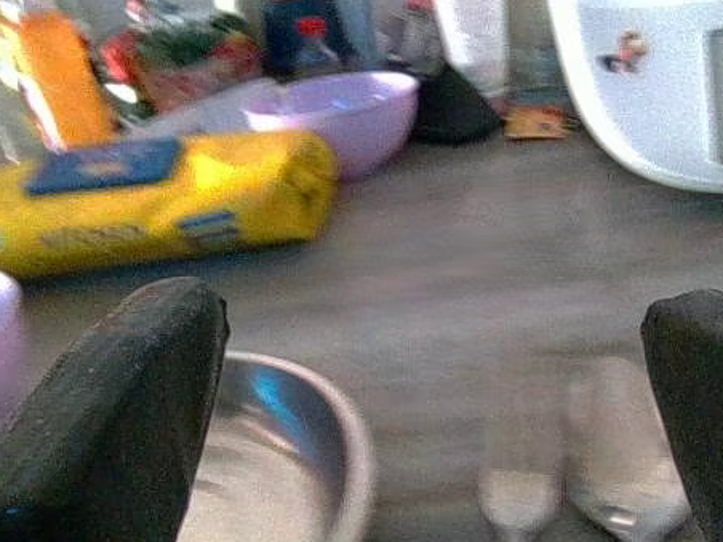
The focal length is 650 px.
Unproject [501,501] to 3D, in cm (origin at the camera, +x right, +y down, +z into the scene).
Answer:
(4.6, 7.6, 20.9)

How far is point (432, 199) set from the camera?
463 millimetres

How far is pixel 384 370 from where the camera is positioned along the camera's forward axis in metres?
0.290

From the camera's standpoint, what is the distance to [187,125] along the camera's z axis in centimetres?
57.6

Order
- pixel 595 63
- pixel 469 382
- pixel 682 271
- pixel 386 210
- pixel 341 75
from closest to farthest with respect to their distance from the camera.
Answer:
pixel 469 382 < pixel 682 271 < pixel 595 63 < pixel 386 210 < pixel 341 75

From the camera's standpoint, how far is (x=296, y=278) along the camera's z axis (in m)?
0.388

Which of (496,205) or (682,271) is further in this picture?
(496,205)

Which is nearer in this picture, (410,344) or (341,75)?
(410,344)

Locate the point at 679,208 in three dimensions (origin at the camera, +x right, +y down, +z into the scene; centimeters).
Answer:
(19.5, -3.9, 38.7)

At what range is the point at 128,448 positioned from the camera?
2.62 inches

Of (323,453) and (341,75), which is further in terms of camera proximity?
(341,75)

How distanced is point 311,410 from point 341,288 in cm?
14.0

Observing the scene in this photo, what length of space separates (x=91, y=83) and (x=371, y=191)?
0.840 feet

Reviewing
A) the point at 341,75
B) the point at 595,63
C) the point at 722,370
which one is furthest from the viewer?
the point at 341,75

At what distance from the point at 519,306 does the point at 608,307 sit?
43 mm

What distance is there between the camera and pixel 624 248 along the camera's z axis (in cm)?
35.5

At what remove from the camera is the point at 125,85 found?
1.922ft

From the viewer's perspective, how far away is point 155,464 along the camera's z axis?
0.073 meters

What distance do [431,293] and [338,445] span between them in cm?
14.7

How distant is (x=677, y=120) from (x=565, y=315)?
0.152 m

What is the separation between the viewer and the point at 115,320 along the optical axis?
0.082 meters

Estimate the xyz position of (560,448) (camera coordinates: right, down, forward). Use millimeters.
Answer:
(71, 64, 225)

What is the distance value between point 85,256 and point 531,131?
36.4 centimetres
